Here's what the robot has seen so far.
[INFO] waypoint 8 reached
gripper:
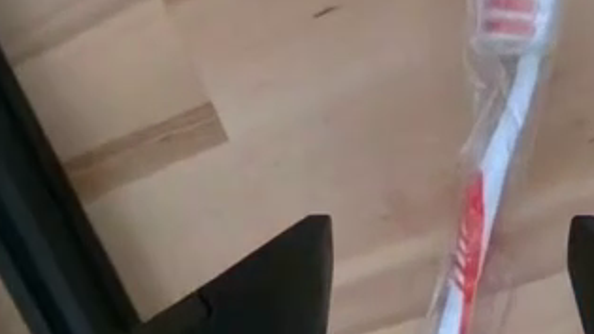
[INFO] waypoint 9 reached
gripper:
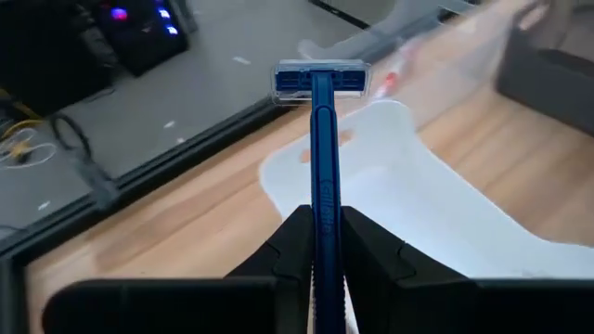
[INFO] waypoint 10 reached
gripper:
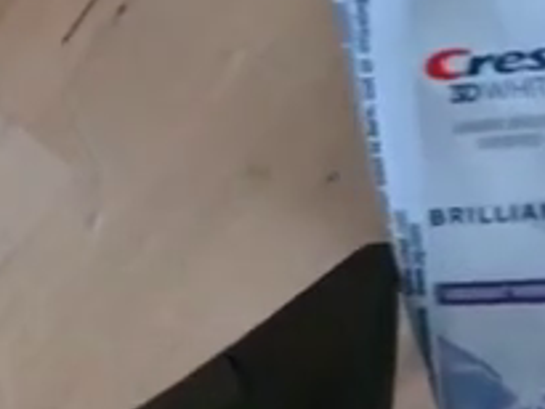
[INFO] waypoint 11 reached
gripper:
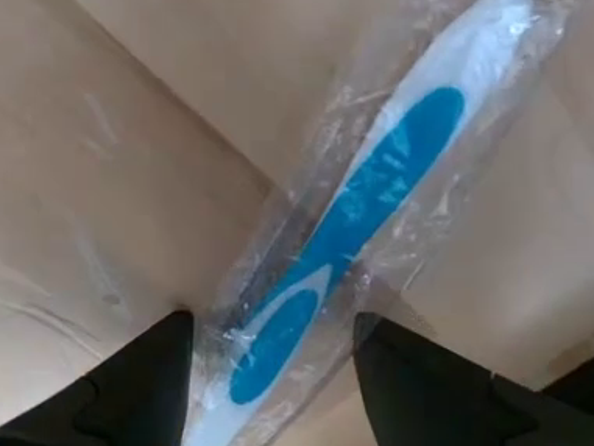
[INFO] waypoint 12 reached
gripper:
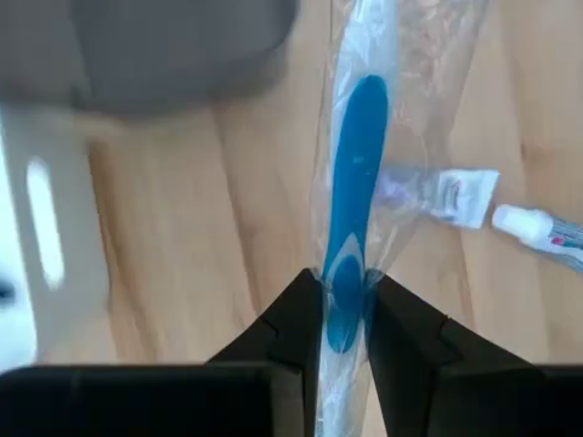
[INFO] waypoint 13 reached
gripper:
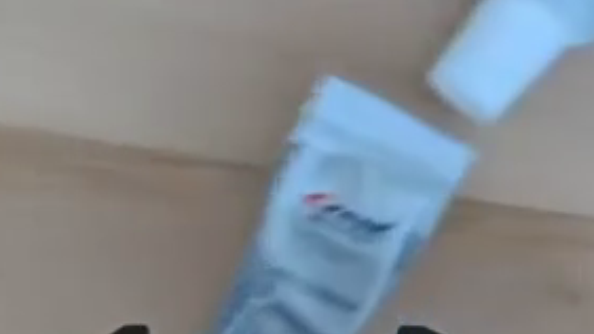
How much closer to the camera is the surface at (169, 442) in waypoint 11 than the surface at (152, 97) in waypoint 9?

176.8cm

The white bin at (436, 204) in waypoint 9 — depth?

26.6cm

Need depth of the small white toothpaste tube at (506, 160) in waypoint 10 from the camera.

8.6cm

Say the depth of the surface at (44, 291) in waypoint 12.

18.3cm

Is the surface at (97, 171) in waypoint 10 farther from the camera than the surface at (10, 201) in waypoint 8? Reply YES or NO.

NO

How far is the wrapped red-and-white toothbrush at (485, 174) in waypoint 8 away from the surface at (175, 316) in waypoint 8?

11.3cm

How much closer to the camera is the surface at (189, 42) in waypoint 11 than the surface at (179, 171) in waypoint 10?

3.8cm

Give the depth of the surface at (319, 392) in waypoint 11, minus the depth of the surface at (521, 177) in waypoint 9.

-16.9cm

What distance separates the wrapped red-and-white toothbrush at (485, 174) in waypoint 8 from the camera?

16.5cm

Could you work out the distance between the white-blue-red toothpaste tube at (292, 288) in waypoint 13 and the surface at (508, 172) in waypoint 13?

5.2cm

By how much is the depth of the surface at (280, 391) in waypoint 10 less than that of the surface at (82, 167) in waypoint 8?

13.1cm

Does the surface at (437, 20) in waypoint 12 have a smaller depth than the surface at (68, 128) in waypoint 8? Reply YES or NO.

NO

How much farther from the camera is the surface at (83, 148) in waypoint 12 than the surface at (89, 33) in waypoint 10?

13.8cm

